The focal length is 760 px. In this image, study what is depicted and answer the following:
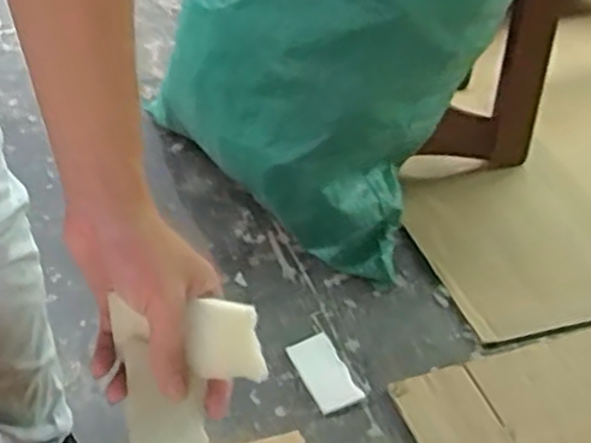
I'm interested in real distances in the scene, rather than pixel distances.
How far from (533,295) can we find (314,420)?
38.1 cm

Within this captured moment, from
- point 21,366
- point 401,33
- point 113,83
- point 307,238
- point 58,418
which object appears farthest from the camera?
point 307,238

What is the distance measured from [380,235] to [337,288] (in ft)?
0.345

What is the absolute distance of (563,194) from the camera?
4.375 ft

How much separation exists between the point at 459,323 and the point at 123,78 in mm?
789

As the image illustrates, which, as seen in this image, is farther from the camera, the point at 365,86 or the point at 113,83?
the point at 365,86

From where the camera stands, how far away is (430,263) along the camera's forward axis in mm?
1197

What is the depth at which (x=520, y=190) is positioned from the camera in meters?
1.341

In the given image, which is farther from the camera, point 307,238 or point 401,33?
point 307,238

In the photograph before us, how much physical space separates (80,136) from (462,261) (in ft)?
2.881

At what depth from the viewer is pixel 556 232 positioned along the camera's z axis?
4.111 feet

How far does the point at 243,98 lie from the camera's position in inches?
40.99

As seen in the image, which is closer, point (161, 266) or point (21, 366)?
point (161, 266)

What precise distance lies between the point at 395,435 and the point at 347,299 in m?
0.221

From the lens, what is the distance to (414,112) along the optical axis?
3.502 ft

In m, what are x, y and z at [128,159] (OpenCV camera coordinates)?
(-0.102, -0.038, 0.452)

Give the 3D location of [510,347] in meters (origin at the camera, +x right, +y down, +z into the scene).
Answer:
(0.282, 0.170, 1.090)

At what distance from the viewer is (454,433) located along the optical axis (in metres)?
0.993

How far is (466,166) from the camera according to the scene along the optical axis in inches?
53.59

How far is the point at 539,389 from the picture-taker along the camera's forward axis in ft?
3.426

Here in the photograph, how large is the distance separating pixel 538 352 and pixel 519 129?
39.2cm

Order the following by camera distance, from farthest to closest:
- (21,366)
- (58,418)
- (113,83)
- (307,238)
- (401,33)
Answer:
(307,238), (401,33), (58,418), (21,366), (113,83)

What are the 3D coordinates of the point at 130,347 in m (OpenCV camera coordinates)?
(-0.112, 0.085, 0.501)
